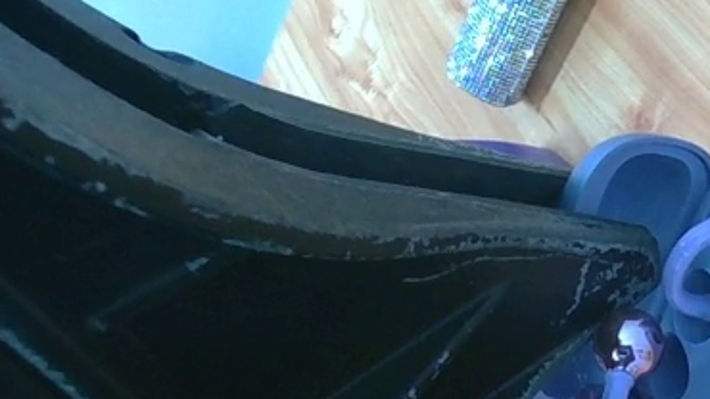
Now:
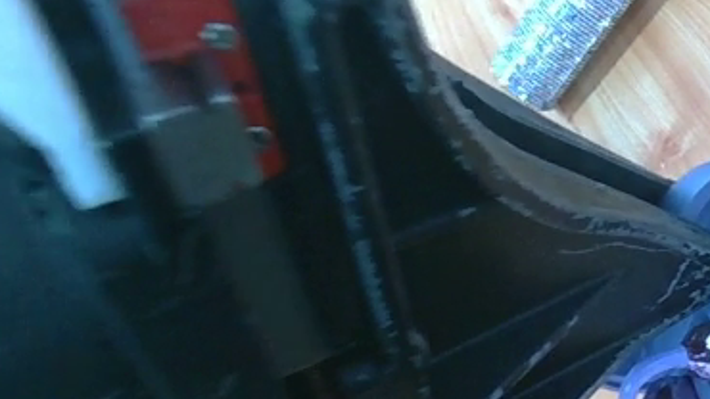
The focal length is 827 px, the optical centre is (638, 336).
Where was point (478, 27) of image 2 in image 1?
[435, 27]
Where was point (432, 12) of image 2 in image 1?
[388, 19]
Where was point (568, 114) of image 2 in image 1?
[536, 104]
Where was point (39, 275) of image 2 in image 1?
out of view
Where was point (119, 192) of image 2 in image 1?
out of view
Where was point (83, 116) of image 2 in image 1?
out of view
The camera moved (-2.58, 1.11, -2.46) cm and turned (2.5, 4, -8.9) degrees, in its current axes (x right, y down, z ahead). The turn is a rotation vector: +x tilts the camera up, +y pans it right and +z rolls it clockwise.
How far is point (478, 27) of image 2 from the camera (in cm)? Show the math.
Match in image 1: (435, 27)
Lens distortion: small
With the camera's turn undone = (435, 27) rotated by (-2.5, -4, 8.9) degrees = (425, 30)
Shift in x = 425 - 478 = -53 px
Pixels from centre = 425 - 638 = -213 px
Depth = (focal length * move right - pixels from centre * move ahead) / shift = (827 * (-2.58) - (-213) * (-2.46)) / (-53) = (-2133.66 - 523.98) / (-53) = -2657.64 / (-53) = 50.1 cm
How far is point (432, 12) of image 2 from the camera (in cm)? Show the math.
Match in image 1: (388, 19)
Lens distortion: small
With the camera's turn undone = (388, 19) rotated by (-2.5, -4, 8.9) degrees = (379, 14)
Shift in x = 379 - 432 = -53 px
Pixels from centre = 379 - 638 = -259 px
Depth = (focal length * move right - pixels from centre * move ahead) / shift = (827 * (-2.58) - (-259) * (-2.46)) / (-53) = (-2133.66 - 637.14) / (-53) = -2770.8 / (-53) = 52.3 cm
